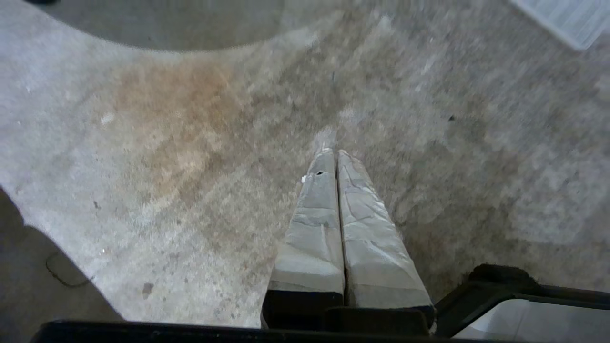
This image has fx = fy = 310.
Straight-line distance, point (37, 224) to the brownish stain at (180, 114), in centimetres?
34.6 cm
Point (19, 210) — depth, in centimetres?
59.3 cm
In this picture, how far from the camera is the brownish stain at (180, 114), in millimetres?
603 mm
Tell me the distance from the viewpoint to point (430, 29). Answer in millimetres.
613 mm
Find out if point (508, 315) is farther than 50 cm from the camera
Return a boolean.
False
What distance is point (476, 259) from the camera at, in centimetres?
58.0 cm
